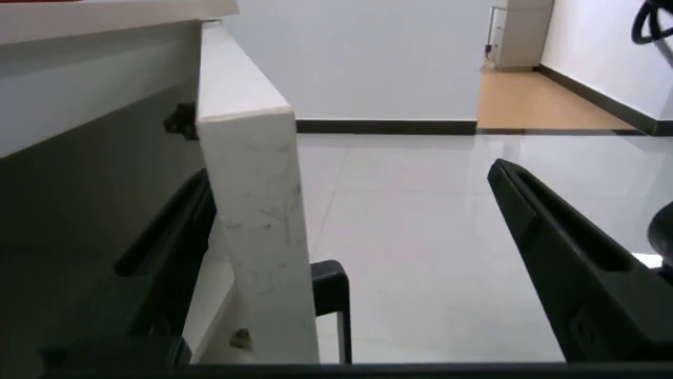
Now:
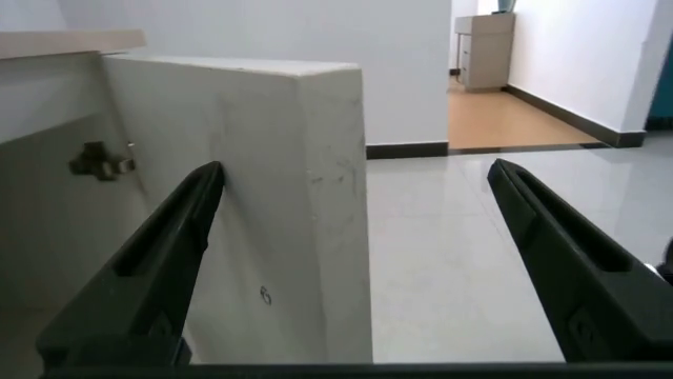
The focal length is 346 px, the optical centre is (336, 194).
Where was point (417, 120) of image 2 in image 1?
[449, 97]
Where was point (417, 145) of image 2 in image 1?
[446, 122]
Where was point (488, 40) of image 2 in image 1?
[524, 16]
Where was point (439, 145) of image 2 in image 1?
[468, 124]
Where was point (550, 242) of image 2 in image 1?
on the gripper
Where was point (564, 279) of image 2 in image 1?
on the gripper
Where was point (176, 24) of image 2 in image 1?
out of view
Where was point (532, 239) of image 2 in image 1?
on the gripper
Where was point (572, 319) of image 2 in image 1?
on the gripper
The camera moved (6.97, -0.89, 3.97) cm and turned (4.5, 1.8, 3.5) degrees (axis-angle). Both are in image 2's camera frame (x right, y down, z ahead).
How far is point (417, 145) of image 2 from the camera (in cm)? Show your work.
Same point in image 1: (446, 122)
Lens distortion: small
Corrected for the turn = (446, 122) rotated by (-4.5, -1.8, -3.5) degrees = (429, 144)
Shift in x = 429 − 417 = 12 px
Pixels from centre = 429 − 336 = 93 px
Depth = (focal length × move right − pixels from centre × move ahead) ÷ shift = (346 × 6.97 − 93 × 3.97) ÷ 12 = (2411.62 − 369.21) ÷ 12 = 2042.41 ÷ 12 = 170.2 cm
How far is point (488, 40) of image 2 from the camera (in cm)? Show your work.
Same point in image 1: (524, 16)
Lens distortion: small
Corrected for the turn = (524, 16) rotated by (-4.5, -1.8, -3.5) degrees = (494, 41)
Shift in x = 494 − 488 = 6 px, too small to triangulate
Depth ≈ 285.0 cm
